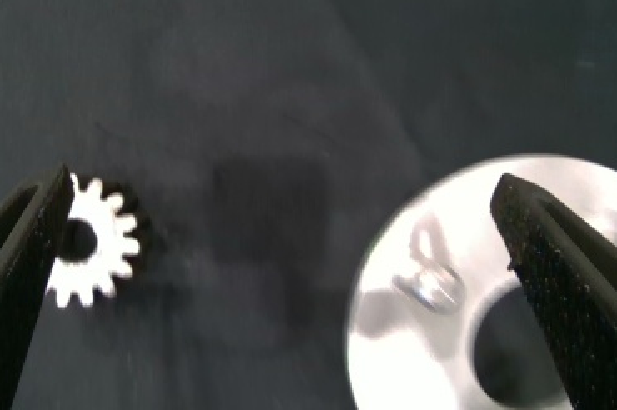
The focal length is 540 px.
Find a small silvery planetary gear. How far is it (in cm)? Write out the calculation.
Pixel: (80, 277)
Edge pixels: (85, 305), (109, 195)
Apparent size = √((109 - 85)² + (305 - 195)²) = 113 px
True size ≈ 3.8 cm
Distance = focal length · true size / apparent size = 540 · 3.8 / 113 = 18.2 cm
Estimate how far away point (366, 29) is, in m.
0.197
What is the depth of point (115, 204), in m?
0.178
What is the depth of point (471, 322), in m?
0.194
